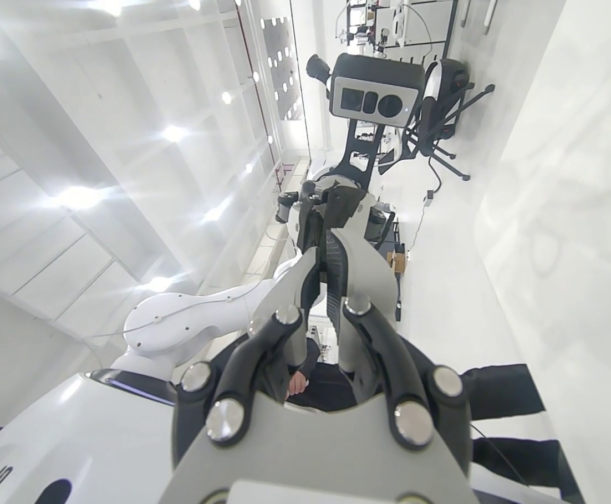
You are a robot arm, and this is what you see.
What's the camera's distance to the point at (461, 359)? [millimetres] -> Roughly 1968 mm
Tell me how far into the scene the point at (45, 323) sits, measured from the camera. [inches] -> Roughly 125.6 in
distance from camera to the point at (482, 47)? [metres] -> Roughly 1.823 m
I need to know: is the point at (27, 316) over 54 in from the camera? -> Yes
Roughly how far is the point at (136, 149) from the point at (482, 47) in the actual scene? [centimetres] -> Roughly 429.0 cm
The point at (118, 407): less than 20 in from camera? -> Yes
